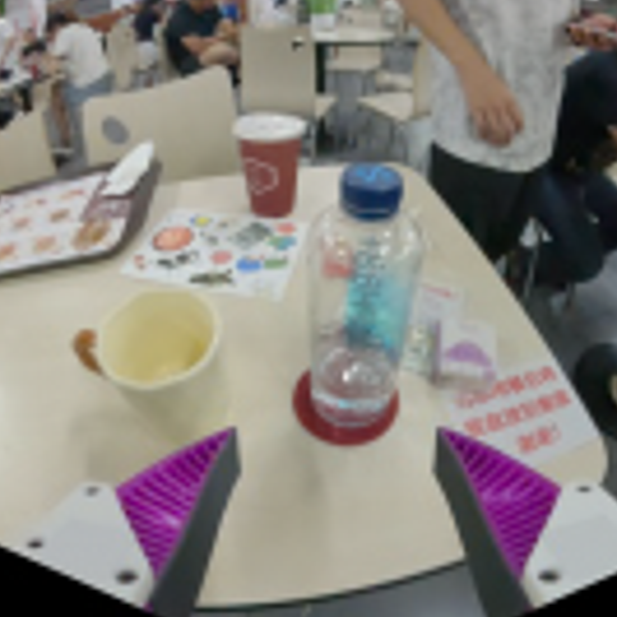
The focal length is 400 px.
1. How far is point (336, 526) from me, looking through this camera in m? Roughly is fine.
Approx. 0.26 metres.
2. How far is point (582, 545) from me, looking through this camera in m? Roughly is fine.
Approx. 0.06 metres.
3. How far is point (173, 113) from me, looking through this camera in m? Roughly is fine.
Approx. 0.76 metres.
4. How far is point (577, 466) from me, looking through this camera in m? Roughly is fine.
Approx. 0.27 metres.
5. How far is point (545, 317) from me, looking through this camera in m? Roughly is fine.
Approx. 1.41 metres.
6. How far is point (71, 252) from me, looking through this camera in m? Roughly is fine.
Approx. 0.48 metres.
